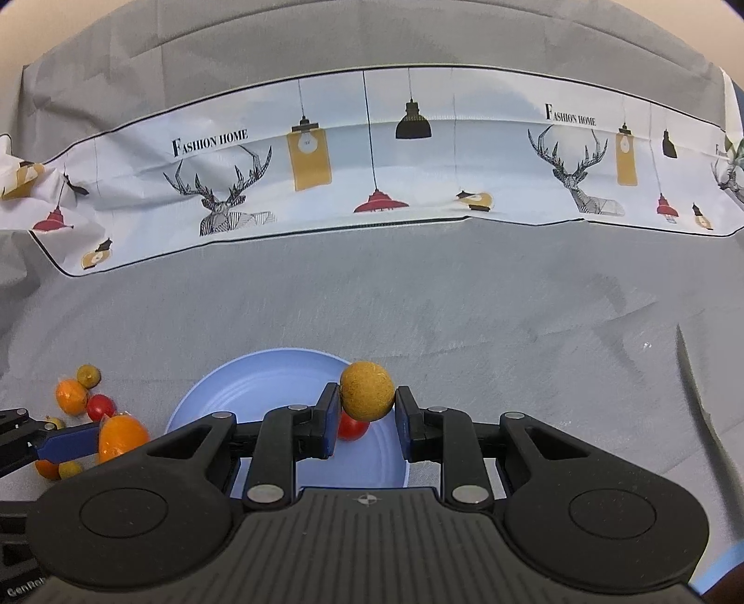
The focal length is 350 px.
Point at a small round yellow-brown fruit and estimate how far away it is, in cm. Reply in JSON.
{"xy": [368, 390], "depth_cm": 13.2}
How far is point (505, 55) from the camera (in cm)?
42.1
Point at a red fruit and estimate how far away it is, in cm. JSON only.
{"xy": [102, 405], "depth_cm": 26.3}
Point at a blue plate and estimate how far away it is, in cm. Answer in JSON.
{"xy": [259, 382], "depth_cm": 29.8}
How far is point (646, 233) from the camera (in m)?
0.47
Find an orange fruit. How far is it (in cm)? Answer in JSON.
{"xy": [120, 435], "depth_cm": 14.1}
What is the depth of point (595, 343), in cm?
31.7
